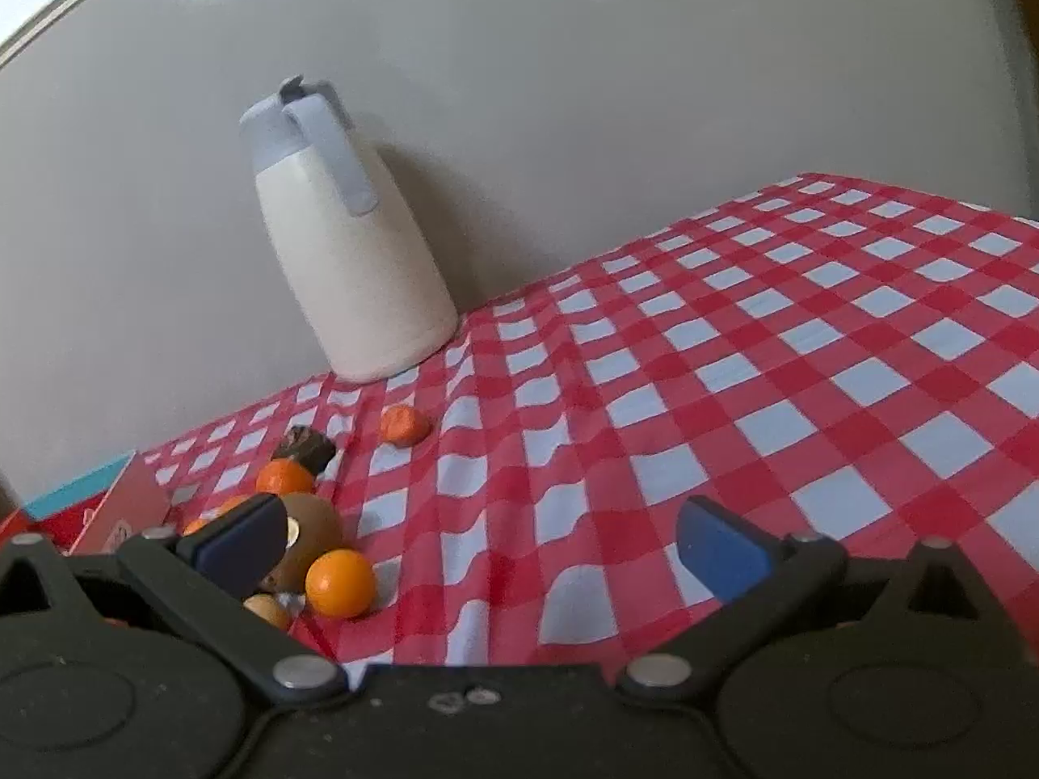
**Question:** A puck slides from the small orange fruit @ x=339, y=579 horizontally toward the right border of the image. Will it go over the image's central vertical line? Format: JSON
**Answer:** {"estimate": "yes"}

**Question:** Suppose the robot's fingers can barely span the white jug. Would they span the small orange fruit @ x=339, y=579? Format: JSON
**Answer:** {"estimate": "yes"}

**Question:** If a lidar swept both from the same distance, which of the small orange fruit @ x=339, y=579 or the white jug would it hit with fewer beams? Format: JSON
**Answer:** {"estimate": "the small orange fruit"}

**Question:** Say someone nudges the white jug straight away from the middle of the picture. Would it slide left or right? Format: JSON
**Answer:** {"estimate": "left"}

